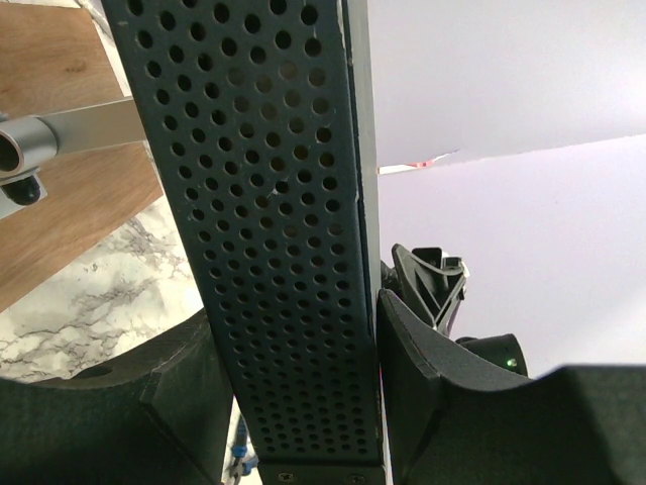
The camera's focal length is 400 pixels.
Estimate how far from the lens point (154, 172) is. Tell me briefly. Depth: 516 mm.
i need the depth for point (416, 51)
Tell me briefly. Maybe 592 mm.
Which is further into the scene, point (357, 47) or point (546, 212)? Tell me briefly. Point (546, 212) is the more distant one.
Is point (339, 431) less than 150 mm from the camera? yep
